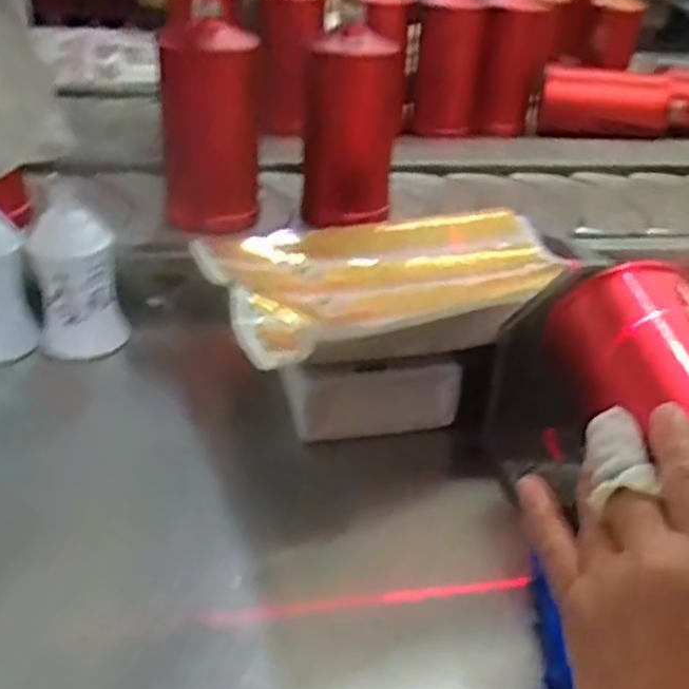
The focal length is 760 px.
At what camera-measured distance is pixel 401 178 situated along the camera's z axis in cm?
83.7

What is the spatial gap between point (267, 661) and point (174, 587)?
65mm

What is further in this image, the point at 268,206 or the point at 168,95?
the point at 268,206

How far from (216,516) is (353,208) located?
0.381m

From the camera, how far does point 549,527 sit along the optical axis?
31.5cm

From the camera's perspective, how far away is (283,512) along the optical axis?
1.407ft

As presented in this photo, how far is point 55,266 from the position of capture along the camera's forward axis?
0.538 m

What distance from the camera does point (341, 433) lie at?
0.485 m

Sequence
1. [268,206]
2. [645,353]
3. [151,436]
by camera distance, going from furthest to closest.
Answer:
[268,206] > [151,436] > [645,353]

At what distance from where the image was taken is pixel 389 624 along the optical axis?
36.6 cm

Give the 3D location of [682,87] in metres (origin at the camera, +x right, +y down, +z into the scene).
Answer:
(0.529, -0.403, 1.171)

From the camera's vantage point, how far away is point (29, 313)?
1.870ft

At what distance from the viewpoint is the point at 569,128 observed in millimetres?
1229

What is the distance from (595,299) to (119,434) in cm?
30.9

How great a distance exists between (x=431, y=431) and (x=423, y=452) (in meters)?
0.016

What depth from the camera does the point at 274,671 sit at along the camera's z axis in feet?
1.111

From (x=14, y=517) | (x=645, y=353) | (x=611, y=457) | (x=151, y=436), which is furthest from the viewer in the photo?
(x=151, y=436)

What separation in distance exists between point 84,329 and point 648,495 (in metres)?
0.414

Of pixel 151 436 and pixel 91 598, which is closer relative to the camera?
pixel 91 598

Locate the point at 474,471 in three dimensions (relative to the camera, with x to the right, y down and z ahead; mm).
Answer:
(82, 80, 473)

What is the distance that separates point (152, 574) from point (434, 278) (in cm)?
31.0

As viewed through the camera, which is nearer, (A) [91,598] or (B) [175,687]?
(B) [175,687]

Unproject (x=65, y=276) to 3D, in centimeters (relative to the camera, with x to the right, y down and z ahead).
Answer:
(-19.6, -4.7, 54.1)
